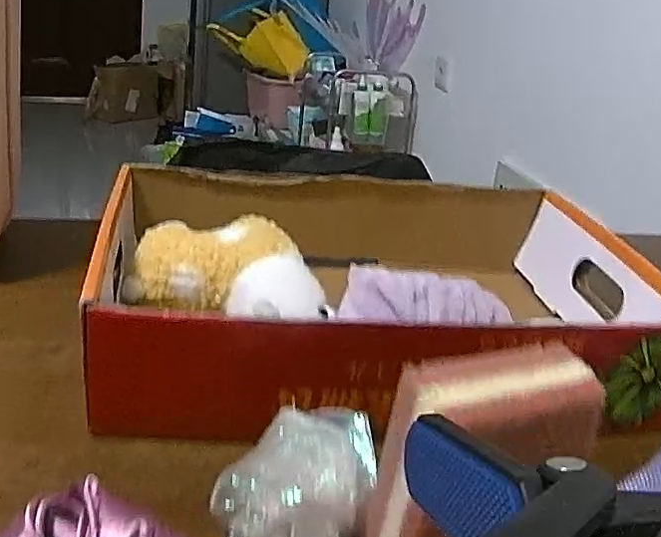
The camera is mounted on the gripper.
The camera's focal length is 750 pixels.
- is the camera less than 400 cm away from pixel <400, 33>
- yep
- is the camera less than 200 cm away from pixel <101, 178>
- nope
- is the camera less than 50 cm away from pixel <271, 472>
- yep
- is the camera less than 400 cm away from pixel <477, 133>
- yep
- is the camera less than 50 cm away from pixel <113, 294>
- yep
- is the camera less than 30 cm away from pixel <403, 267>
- nope
